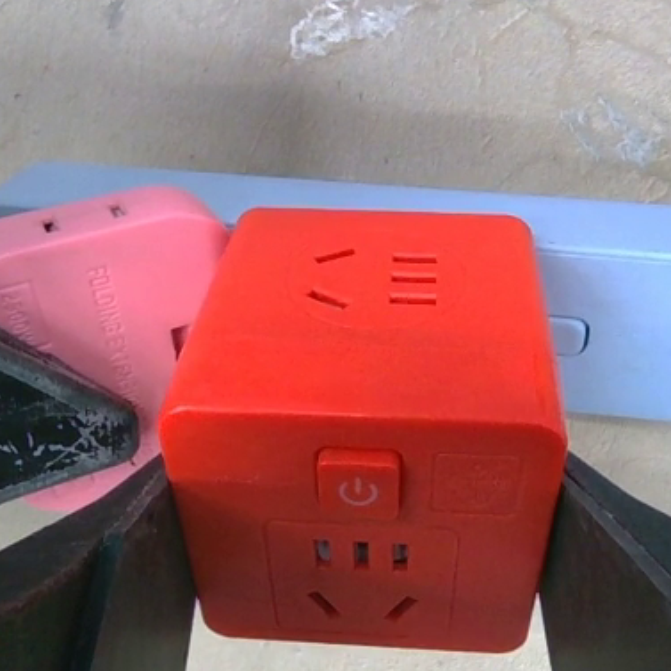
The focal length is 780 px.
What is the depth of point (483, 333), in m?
0.12
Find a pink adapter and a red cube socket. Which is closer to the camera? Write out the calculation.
Pink adapter: pixel (84, 271), depth ≈ 14.3 cm
Red cube socket: pixel (367, 440), depth ≈ 10.9 cm
Depths: 10.9 < 14.3
Closer to the camera: red cube socket
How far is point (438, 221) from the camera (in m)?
0.15
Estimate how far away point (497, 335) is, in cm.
12.1
